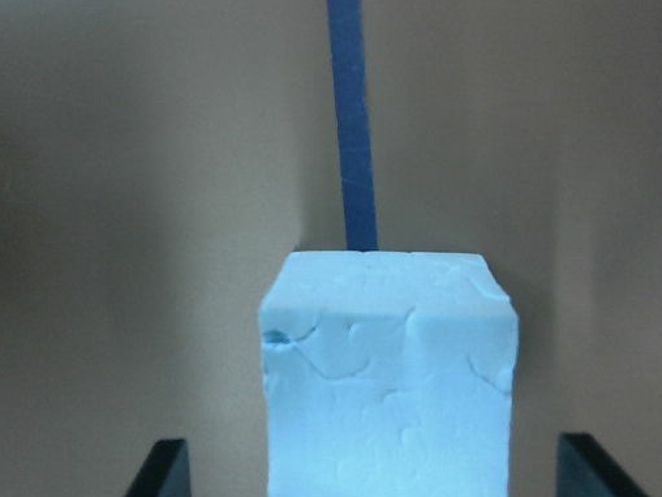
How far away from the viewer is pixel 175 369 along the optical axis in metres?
0.213

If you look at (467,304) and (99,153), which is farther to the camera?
(99,153)

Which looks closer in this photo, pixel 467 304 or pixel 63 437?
pixel 467 304

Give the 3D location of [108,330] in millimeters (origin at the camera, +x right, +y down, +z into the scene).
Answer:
(-78, 29, 212)

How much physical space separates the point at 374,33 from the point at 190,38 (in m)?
0.057

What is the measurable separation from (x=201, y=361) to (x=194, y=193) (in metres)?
0.059

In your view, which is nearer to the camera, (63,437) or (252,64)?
(252,64)

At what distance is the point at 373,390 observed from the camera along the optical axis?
142mm

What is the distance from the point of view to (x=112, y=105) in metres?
0.193

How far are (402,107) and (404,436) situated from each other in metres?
0.096

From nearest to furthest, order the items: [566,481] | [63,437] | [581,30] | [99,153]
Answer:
1. [566,481]
2. [581,30]
3. [99,153]
4. [63,437]

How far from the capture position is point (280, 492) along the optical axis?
151 mm

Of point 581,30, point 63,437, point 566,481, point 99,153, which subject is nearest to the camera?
point 566,481

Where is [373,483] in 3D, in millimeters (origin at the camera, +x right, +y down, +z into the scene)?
(10, 56, 148)

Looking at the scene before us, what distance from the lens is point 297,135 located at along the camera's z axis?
0.189 metres

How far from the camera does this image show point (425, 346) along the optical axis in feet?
0.456

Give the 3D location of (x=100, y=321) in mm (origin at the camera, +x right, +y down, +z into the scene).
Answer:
(-80, 25, 212)

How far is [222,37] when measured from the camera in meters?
0.184

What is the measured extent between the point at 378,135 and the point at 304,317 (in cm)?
7.1

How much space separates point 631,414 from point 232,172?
151 mm

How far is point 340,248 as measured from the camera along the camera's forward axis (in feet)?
0.644

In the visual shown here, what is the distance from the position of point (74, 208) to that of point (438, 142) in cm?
12.2

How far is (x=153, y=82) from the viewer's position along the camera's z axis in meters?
0.189
